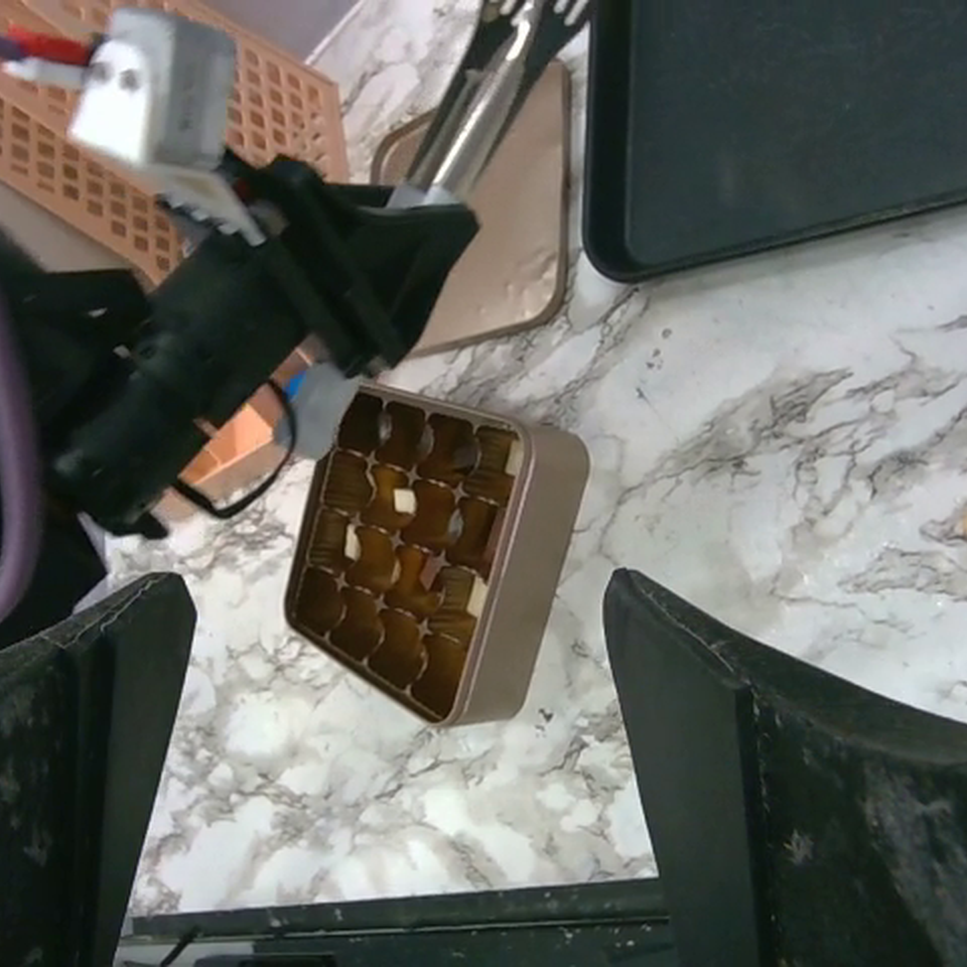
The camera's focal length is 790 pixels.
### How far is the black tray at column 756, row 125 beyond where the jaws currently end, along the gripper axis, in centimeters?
Approximately 33.1 cm.

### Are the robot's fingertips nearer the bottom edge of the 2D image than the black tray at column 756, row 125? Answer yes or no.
Yes.

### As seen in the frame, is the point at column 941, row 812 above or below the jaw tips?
Below.

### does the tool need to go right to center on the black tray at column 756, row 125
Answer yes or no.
Yes.

